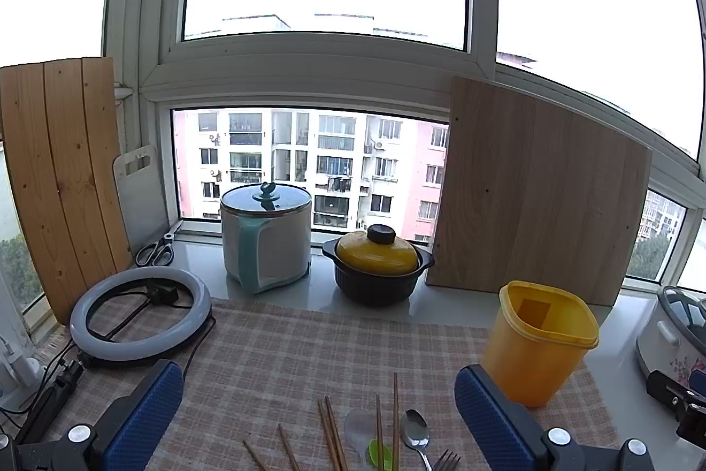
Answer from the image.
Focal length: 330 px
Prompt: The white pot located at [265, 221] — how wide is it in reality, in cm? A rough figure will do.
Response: around 16 cm

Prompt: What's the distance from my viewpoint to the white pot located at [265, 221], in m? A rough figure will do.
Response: around 0.51 m

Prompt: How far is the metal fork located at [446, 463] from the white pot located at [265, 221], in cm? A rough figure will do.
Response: around 43 cm

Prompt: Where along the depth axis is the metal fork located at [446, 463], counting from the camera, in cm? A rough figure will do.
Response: around 31 cm

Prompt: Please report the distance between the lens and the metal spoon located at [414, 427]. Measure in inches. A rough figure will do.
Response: around 14 in

